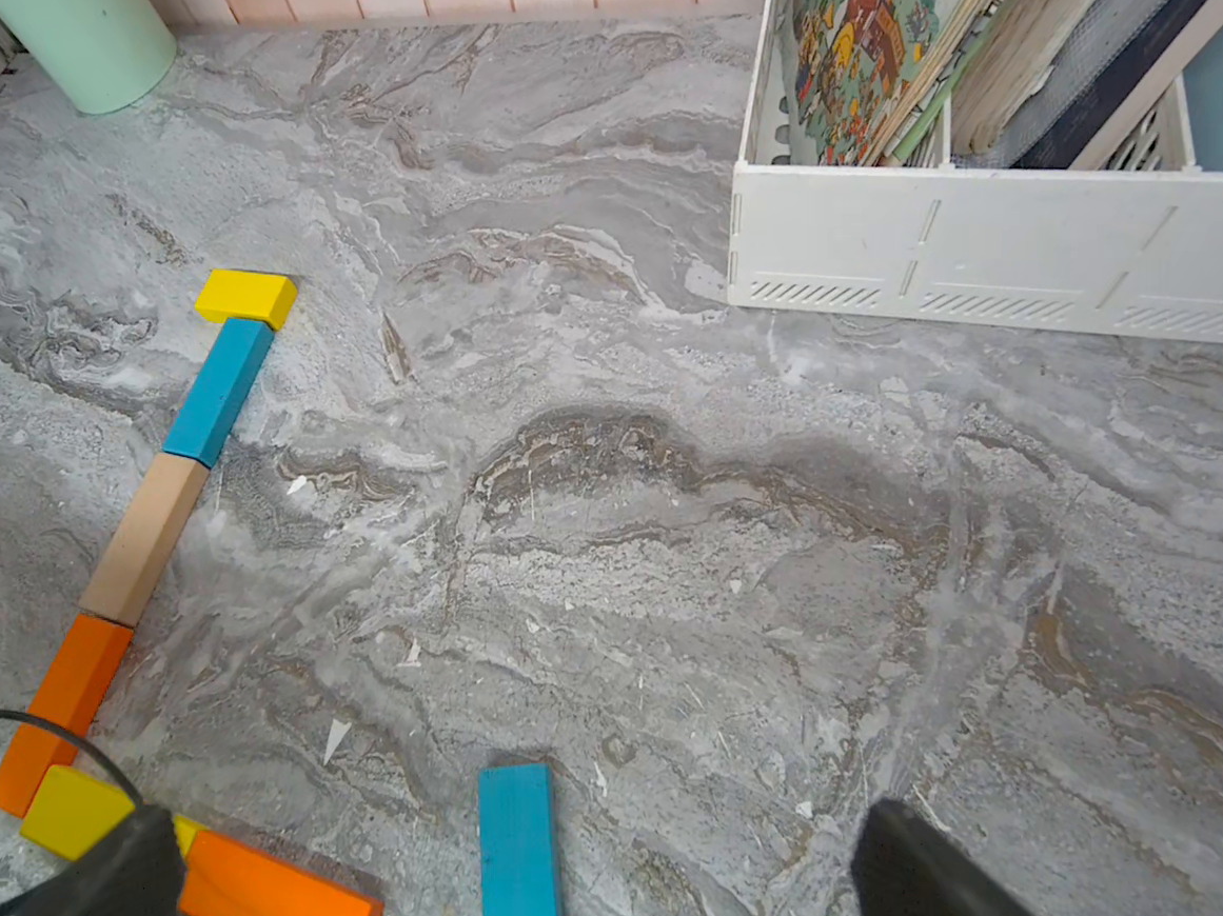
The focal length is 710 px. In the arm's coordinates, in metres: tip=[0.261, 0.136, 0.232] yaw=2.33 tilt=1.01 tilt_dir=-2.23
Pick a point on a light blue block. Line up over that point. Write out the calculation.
Light blue block: at (518, 857)
Spot straight below the gripper: (659, 872)
Gap right in the picture: about -0.054 m
Gap up in the picture: about 0.004 m
Picture right, in the arm's axes = (cos(yaw), sin(yaw)) = (cos(2.33), sin(2.33)) = (-0.688, 0.725)
Picture up, in the arm's axes = (-sin(yaw), cos(yaw)) = (-0.725, -0.688)
Move = gap right * picture right + gap up * picture up = -0.054 * (-0.688, 0.725) + 0.004 * (-0.725, -0.688) = (0.034, -0.042) m
New position = tip + move = (0.261, 0.136) + (0.034, -0.042) = (0.295, 0.094) m
Length of the move = sqrt(0.034^2 + (-0.042)^2) = 0.054 m
Lined up to begin with (within 0.02 m)? 0.054 >= 0.02, so no
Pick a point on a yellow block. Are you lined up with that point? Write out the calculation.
Yellow block: at (244, 296)
Spot straight below the gripper: (659, 872)
Gap right in the picture: about -0.239 m
Gap up in the picture: about 0.302 m
Picture right, in the arm's axes = (cos(yaw), sin(yaw)) = (cos(2.33), sin(2.33)) = (-0.688, 0.725)
Picture up, in the arm's axes = (-sin(yaw), cos(yaw)) = (-0.725, -0.688)
Move = gap right * picture right + gap up * picture up = -0.239 * (-0.688, 0.725) + 0.302 * (-0.725, -0.688) = (-0.055, -0.381) m
New position = tip + move = (0.261, 0.136) + (-0.055, -0.381) = (0.206, -0.245) m
Length of the move = sqrt((-0.055)^2 + (-0.381)^2) = 0.385 m
Lined up (within 0.02 m)? 0.385 >= 0.02, so no
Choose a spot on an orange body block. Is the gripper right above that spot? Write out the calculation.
Orange body block: at (294, 914)
Spot straight below the gripper: (659, 872)
Gap right in the picture: about -0.150 m
Gap up in the picture: about -0.015 m
Picture right, in the arm's axes = (cos(yaw), sin(yaw)) = (cos(2.33), sin(2.33)) = (-0.688, 0.725)
Picture up, in the arm's axes = (-sin(yaw), cos(yaw)) = (-0.725, -0.688)
Move = gap right * picture right + gap up * picture up = -0.150 * (-0.688, 0.725) + (-0.015) * (-0.725, -0.688) = (0.114, -0.098) m
New position = tip + move = (0.261, 0.136) + (0.114, -0.098) = (0.375, 0.038) m
Length of the move = sqrt(0.114^2 + (-0.098)^2) = 0.150 m
Lined up (within 0.02 m)? 0.150 >= 0.02, so no
